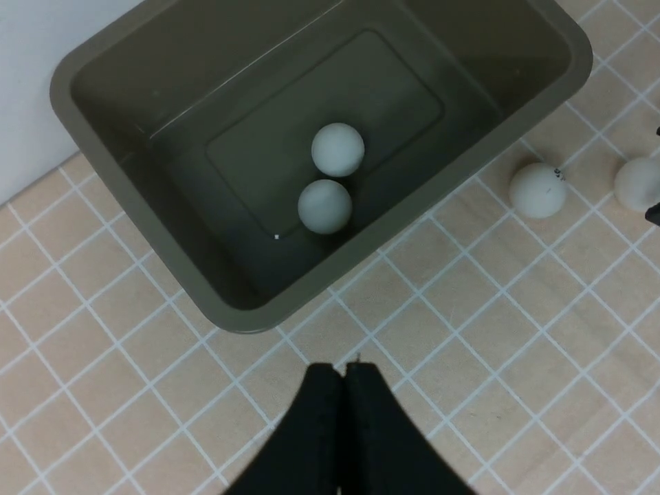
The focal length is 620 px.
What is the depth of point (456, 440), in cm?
43.2
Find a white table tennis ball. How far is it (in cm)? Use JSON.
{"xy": [336, 146], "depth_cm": 43.9}
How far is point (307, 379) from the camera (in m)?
0.11
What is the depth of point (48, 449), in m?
0.43
